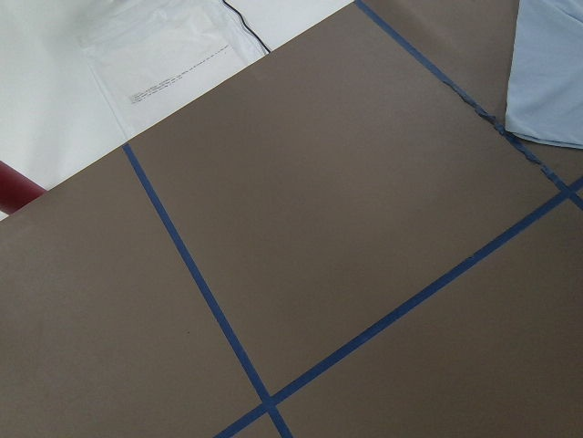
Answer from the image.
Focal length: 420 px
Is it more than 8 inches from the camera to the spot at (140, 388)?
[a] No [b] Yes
b
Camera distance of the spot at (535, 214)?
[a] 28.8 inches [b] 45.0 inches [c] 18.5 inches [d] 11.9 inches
c
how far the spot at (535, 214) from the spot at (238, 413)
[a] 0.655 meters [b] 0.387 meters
b
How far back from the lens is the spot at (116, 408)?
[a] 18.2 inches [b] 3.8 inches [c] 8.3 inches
a
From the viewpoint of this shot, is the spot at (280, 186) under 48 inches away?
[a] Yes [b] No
a
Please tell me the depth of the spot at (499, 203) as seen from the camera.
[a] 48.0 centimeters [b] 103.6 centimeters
a
